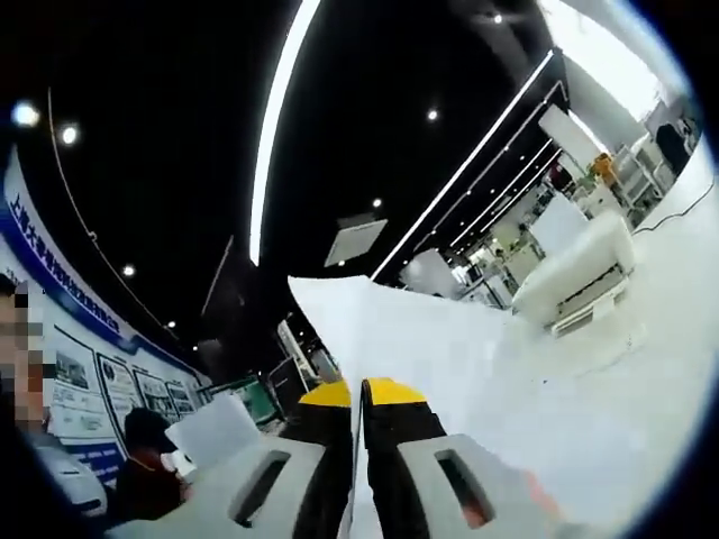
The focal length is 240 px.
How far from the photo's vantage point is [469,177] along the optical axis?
4.445 meters

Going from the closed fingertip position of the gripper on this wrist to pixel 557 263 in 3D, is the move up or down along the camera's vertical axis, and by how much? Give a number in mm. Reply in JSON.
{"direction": "up", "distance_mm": 82}

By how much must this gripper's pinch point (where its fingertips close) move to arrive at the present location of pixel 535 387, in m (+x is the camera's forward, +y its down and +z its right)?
(0.209, 0.178, 0.342)

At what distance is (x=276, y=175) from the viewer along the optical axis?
213.8 cm

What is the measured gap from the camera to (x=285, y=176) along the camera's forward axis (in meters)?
2.223

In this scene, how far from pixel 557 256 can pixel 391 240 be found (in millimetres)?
4406

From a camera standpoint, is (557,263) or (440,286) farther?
(440,286)

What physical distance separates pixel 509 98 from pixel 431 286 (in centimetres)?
501.9

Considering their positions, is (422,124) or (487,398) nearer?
(487,398)

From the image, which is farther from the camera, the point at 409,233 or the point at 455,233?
the point at 455,233

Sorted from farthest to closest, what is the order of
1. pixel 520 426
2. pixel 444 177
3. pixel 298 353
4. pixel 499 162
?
pixel 499 162, pixel 444 177, pixel 298 353, pixel 520 426

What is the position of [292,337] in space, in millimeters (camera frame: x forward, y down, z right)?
(3391, 982, -1017)

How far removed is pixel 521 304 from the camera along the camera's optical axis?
56.8 centimetres

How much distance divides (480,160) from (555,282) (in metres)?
4.667

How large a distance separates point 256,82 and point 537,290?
2.130 m

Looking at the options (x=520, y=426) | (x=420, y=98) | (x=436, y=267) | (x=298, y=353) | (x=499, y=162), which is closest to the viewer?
(x=520, y=426)

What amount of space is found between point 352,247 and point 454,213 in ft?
11.039

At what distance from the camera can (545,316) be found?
1.761 ft

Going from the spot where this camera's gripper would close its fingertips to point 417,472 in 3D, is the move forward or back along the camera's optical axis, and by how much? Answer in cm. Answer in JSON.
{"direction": "back", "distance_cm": 8.4}

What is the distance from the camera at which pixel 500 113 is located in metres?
2.645

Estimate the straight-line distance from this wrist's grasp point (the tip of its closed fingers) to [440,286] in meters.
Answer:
6.448

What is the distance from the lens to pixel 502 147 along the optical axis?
3.913 m

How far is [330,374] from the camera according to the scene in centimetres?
367.2

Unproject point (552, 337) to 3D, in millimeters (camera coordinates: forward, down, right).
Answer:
(457, 172, 510)

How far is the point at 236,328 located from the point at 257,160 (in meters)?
1.256

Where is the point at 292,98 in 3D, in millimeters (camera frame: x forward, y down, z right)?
(1502, -1435, -553)

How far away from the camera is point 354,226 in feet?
10.589
